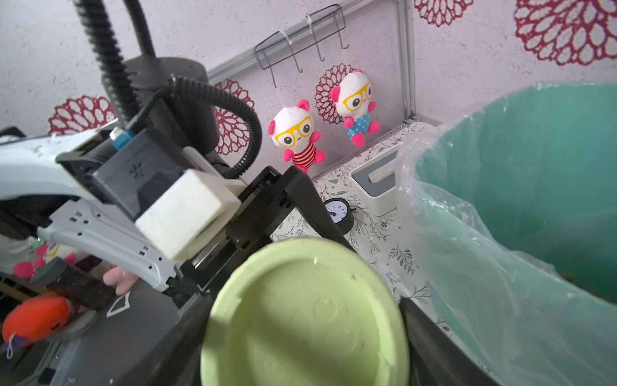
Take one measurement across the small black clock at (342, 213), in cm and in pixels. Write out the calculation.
True size: about 8.5 cm
Edge pixels: (332, 198), (352, 227)
Size in the image = sqrt((352 - 332)^2 + (227 - 198)^2) = 35 px
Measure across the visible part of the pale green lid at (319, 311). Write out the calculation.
True size: about 6.4 cm
Edge pixels: (211, 311), (398, 311)
Size in the image = 398 - 211 = 187 px
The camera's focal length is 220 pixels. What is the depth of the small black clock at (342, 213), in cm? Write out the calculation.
Distance from the camera = focal length * true size / size in the image = 220 * 8.5 / 35 = 53.4 cm
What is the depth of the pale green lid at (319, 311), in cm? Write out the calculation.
Distance from the camera = focal length * true size / size in the image = 220 * 6.4 / 187 = 7.5 cm
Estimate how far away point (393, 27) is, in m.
0.643
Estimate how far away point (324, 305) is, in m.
0.079
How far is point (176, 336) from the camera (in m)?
0.069
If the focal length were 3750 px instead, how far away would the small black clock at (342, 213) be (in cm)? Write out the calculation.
Distance from the camera = focal length * true size / size in the image = 3750 * 8.5 / 35 = 910.7 cm
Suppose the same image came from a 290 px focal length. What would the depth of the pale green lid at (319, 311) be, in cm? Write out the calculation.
Distance from the camera = focal length * true size / size in the image = 290 * 6.4 / 187 = 9.9 cm
